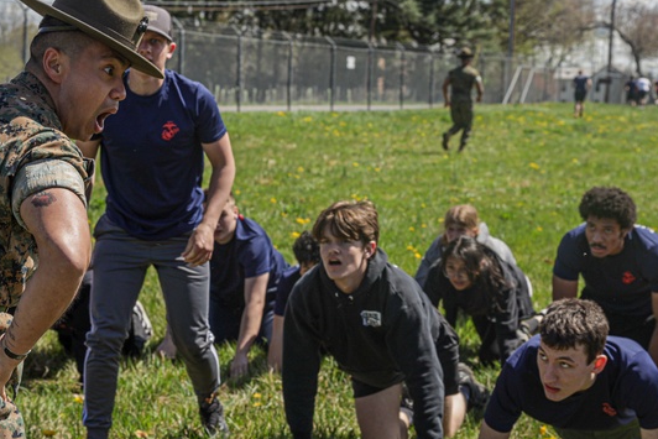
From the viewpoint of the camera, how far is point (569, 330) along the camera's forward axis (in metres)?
3.91

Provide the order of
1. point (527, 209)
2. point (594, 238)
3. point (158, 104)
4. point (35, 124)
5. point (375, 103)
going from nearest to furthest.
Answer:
point (35, 124) → point (158, 104) → point (594, 238) → point (527, 209) → point (375, 103)

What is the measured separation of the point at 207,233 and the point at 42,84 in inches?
85.8

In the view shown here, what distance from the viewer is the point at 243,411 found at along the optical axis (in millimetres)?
5515

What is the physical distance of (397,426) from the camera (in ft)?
16.8

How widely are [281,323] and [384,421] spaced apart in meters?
1.49

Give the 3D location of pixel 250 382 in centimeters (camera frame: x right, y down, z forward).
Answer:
(-48, 98, 604)

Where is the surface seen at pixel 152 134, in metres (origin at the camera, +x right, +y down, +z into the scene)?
(-0.83, -0.40, 4.67)

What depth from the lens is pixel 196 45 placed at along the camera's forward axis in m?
25.0

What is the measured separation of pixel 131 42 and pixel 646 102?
5260cm

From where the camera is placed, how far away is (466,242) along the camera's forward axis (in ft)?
19.5

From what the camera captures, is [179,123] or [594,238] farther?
[594,238]

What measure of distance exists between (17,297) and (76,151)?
1.39ft

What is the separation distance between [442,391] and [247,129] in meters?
14.4

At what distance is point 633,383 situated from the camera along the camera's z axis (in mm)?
4081

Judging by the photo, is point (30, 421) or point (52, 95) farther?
point (30, 421)

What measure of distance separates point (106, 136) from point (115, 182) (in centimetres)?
25

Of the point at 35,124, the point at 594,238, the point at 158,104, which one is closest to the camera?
the point at 35,124

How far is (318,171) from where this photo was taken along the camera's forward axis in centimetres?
1425

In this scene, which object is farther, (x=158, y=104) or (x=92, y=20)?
(x=158, y=104)

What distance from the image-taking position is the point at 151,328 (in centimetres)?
682

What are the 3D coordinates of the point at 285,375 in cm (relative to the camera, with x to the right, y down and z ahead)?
(-21, 74, 475)

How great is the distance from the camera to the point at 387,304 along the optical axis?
460cm
